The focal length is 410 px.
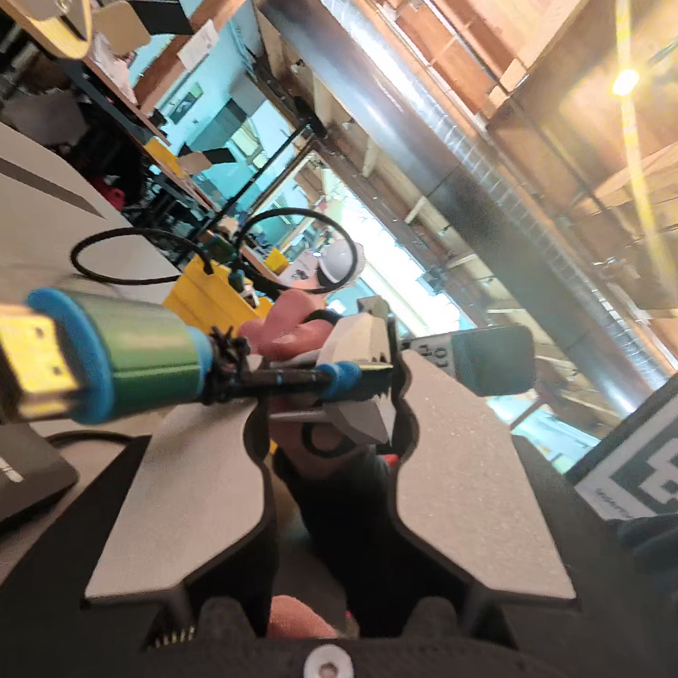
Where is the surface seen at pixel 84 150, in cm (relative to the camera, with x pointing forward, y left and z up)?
(295.1, 174.7, 125.2)

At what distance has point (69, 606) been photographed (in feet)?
0.177

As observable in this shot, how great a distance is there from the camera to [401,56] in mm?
3818

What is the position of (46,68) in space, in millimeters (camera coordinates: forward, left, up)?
(3166, 2108, 1892)

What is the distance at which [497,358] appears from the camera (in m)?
0.261

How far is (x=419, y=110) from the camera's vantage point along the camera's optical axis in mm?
3958

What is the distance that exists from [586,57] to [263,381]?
4204mm

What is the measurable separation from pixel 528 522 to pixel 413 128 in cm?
482.2

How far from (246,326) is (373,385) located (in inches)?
5.95

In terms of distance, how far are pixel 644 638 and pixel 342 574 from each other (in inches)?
13.92

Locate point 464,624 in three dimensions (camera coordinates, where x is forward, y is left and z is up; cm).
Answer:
(5.9, -2.0, -4.5)

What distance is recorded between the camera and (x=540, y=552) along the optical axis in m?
0.063

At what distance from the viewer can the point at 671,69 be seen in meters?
2.934

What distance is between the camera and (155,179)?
3.301 metres

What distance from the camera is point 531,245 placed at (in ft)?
13.790

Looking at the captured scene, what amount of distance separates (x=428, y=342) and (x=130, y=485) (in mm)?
234

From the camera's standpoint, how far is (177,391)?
0.075 m
